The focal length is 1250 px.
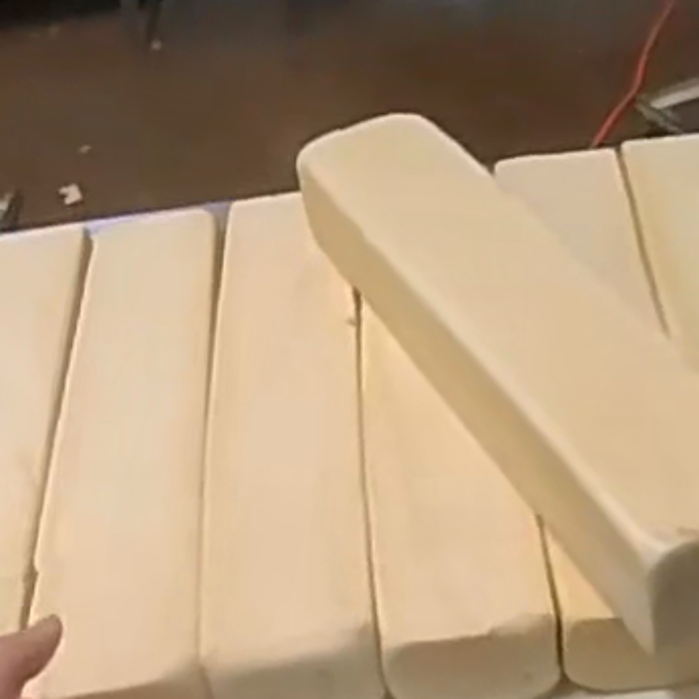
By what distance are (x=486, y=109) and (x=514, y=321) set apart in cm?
198.4

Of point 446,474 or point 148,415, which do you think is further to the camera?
point 148,415

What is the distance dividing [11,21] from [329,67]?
2.242 feet

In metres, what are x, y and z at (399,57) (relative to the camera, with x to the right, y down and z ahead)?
(0.112, -0.645, 2.778)

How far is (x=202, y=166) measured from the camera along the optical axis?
2.820 metres

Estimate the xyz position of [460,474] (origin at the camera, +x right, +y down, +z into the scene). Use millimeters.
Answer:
(49, 55, 550)

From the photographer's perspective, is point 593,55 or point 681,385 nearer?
point 681,385

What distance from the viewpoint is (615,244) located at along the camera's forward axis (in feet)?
2.176

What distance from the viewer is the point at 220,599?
518mm

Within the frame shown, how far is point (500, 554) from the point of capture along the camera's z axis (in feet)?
1.686

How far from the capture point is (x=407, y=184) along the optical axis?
24.96 inches

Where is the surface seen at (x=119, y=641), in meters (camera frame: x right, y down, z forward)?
(-0.092, 0.118, 0.509)

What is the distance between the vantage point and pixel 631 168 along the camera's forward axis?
0.717 metres

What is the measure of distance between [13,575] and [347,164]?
10.41 inches

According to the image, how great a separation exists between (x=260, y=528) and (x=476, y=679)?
0.375ft

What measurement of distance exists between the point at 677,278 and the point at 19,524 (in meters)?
0.346

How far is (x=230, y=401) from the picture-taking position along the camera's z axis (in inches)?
24.31

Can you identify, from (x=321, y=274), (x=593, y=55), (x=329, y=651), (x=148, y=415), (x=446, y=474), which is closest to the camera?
(x=329, y=651)

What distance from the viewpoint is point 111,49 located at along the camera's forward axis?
262.8 centimetres

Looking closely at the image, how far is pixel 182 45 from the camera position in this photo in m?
2.823

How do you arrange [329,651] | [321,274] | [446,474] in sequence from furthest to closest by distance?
[321,274] → [446,474] → [329,651]

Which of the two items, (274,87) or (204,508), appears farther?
(274,87)
